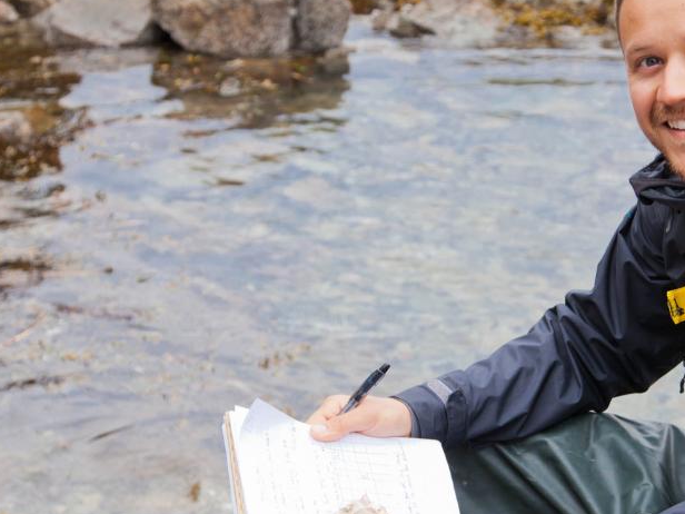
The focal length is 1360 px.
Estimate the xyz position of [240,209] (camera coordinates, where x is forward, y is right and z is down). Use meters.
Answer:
(9.39, -0.69, -0.32)

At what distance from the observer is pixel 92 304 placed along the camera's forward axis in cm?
793

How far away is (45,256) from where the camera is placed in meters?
8.56

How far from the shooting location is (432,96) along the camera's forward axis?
39.0 feet

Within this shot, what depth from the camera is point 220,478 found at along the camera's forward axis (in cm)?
633

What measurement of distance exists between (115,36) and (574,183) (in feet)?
18.4

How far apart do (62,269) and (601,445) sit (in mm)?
5522

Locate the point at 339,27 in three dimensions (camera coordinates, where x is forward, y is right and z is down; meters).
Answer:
(13.04, -0.02, -2.19)

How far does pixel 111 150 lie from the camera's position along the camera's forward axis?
10.5m

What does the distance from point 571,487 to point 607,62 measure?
10132 mm

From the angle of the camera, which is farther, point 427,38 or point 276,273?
point 427,38

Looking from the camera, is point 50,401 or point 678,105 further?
point 50,401

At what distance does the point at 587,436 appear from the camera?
3.45 m

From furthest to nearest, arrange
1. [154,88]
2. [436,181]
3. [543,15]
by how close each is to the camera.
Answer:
1. [543,15]
2. [154,88]
3. [436,181]

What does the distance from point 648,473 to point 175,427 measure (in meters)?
3.74

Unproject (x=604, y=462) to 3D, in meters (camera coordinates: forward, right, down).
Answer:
(3.35, 0.65, 0.51)

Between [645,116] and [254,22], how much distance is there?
397 inches

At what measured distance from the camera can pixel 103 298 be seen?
800 cm

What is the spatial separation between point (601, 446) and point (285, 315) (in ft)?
14.9

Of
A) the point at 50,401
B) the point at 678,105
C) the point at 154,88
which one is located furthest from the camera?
the point at 154,88

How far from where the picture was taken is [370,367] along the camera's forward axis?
7.26 m

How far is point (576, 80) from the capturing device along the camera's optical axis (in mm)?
12311
